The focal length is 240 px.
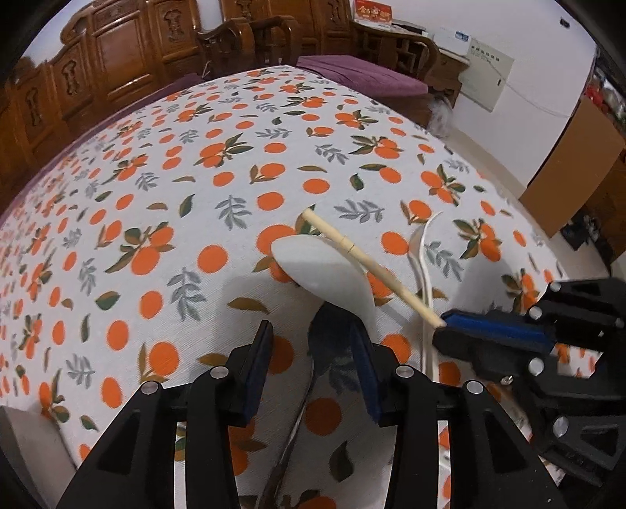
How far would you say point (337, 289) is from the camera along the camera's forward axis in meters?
0.111

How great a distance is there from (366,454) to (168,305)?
14.4 cm

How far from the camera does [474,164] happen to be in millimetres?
1139

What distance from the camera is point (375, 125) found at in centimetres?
25.1

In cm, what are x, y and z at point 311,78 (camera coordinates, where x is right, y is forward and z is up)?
(-0.3, 34.2, 34.5)

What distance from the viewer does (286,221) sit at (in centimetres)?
16.6

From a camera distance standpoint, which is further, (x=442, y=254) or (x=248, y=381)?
(x=442, y=254)

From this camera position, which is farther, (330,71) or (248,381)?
(330,71)

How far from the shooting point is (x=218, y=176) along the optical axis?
18.8 cm

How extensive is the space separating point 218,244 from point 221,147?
124 millimetres

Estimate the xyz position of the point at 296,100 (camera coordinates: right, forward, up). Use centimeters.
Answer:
(-2.3, 27.7, 23.1)

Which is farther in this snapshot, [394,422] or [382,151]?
[382,151]

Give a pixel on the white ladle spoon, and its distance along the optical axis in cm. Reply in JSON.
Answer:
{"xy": [329, 270], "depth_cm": 11.1}

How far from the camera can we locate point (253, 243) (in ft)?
0.509

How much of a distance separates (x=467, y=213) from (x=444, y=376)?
0.150 meters

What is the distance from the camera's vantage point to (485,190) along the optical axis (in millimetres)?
212

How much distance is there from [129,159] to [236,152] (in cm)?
14.9

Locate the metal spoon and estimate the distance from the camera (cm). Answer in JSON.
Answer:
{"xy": [299, 417], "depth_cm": 10.6}

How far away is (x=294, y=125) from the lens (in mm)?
236

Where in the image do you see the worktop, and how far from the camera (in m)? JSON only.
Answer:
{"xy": [157, 204], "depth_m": 0.170}
